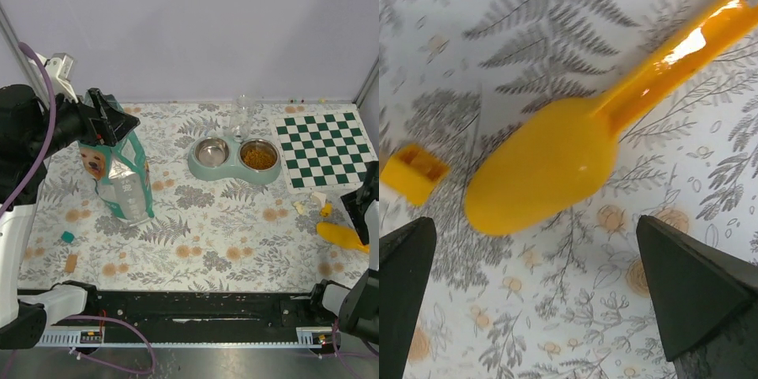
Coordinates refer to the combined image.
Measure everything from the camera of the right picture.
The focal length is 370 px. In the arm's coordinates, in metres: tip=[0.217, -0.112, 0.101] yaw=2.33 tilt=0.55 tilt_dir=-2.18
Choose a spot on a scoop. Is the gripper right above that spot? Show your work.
Scoop: at (548, 168)
Spot straight below the gripper: (551, 175)
Offset right in the picture ≈ -0.002 m
Offset up in the picture ≈ 0.004 m
Picture right, in the arm's axes = (cos(yaw), sin(yaw)) = (cos(2.33), sin(2.33)) = (-0.688, 0.725)
Picture up, in the arm's axes = (-sin(yaw), cos(yaw)) = (-0.725, -0.688)
Move = offset right × picture right + offset up × picture up = -0.002 × (-0.688, 0.725) + 0.004 × (-0.725, -0.688) = (-0.002, -0.004) m
Goal = tip + move = (0.217, -0.112) + (-0.002, -0.004) = (0.215, -0.116) m
Distance to move = √((-0.002)² + (-0.004)²) = 0.004 m
Lined up (within 0.02 m)? 0.004 < 0.02, so yes
